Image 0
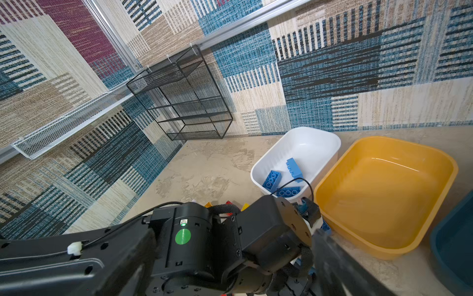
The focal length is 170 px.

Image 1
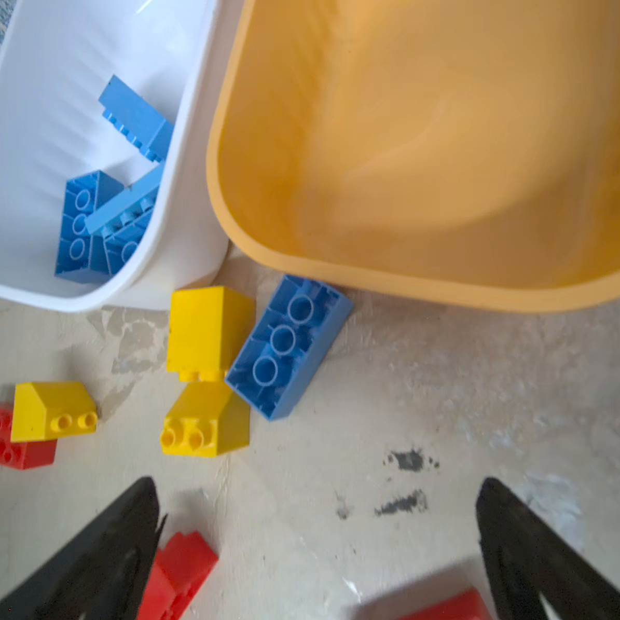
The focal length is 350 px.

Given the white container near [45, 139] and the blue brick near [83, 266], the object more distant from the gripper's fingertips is the white container.
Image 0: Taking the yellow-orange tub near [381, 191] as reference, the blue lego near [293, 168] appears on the left side in the photo.
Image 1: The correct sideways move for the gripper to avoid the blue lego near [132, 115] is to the right.
